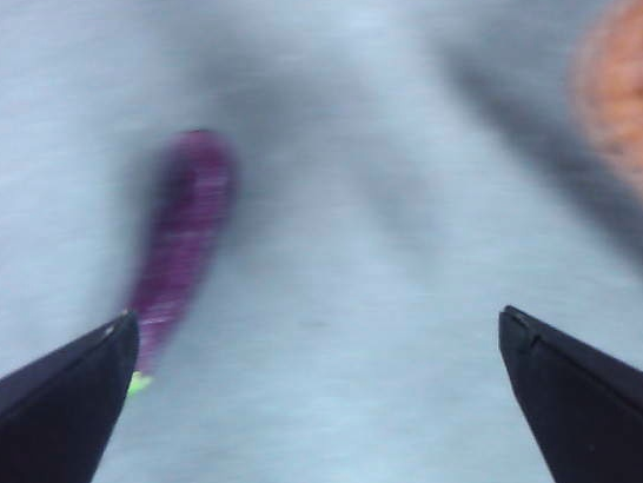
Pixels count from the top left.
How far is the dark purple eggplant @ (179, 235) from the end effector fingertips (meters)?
0.189
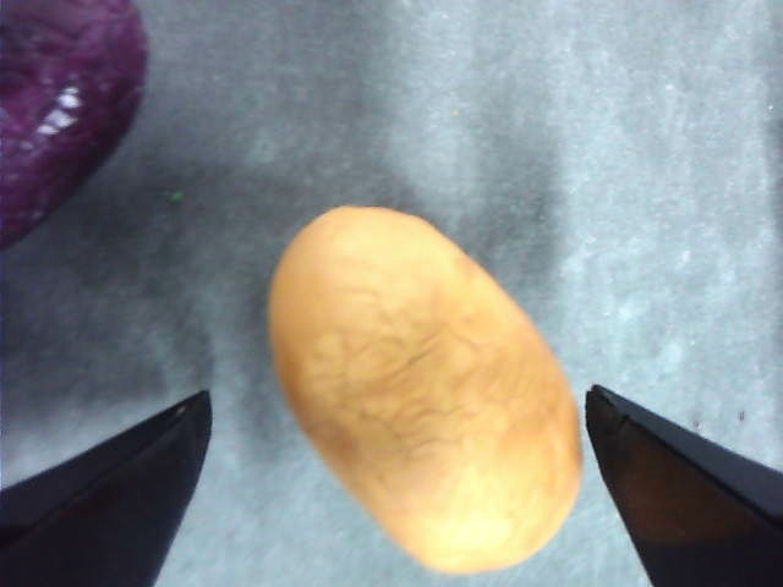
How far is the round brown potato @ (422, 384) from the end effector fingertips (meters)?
0.026
